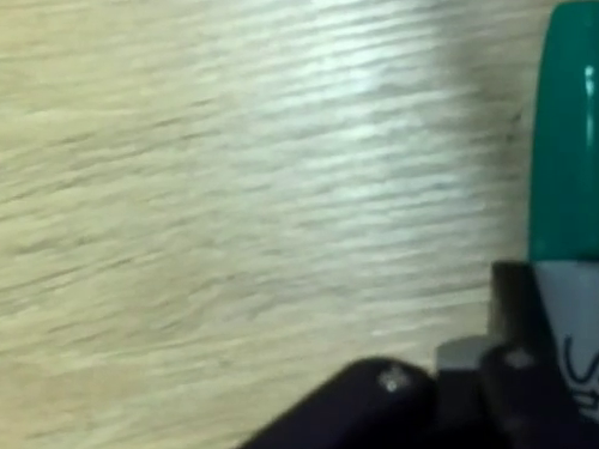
Prompt: Distance of the spot at pixel (225,384) from the lens? Answer in a sentence.
Response: The z-distance from the camera to the spot at pixel (225,384) is 19.5 centimetres.

Prompt: Which sits further from the lens, the spot at pixel (548,284) or the spot at pixel (35,355)? Answer in a sentence.
Response: Between the spot at pixel (35,355) and the spot at pixel (548,284), the one lying at greater depth is the spot at pixel (35,355).

Prompt: Please tell me the depth of the spot at pixel (497,357) as seen from the camera. Answer in a sentence.
Response: Along the camera's viewing axis, the spot at pixel (497,357) is 12.5 centimetres out.

Prompt: Can you tell how far the spot at pixel (509,200) is from the camera? Answer in a sentence.
Response: Measured from the camera, the spot at pixel (509,200) is 18.8 centimetres away.

Prompt: How far away from the viewer does the spot at pixel (314,355) sit? Answer in a sentence.
Response: From the viewpoint of this photo, the spot at pixel (314,355) is 19.2 centimetres away.

